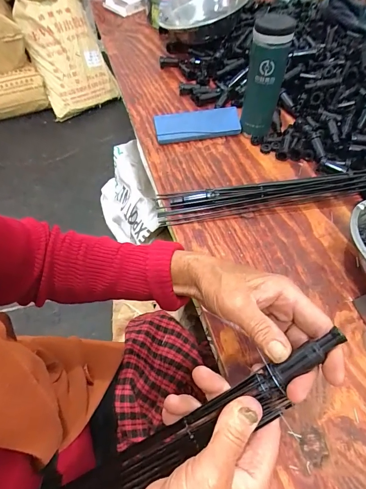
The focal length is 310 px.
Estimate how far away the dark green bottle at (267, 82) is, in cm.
52.1
